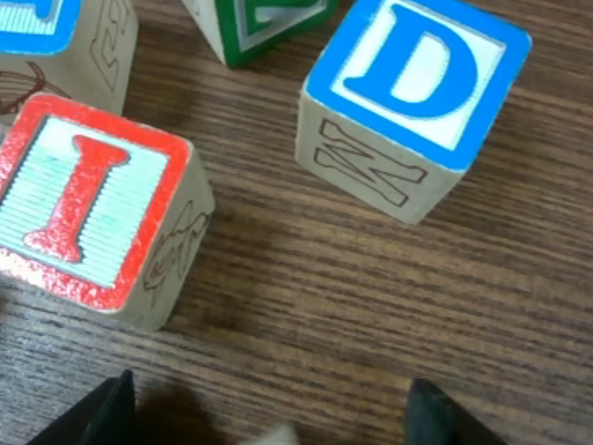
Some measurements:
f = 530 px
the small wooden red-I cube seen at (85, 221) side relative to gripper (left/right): left
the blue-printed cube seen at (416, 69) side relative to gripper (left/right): right
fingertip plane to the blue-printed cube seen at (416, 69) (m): 0.02
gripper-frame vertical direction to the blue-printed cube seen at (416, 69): up
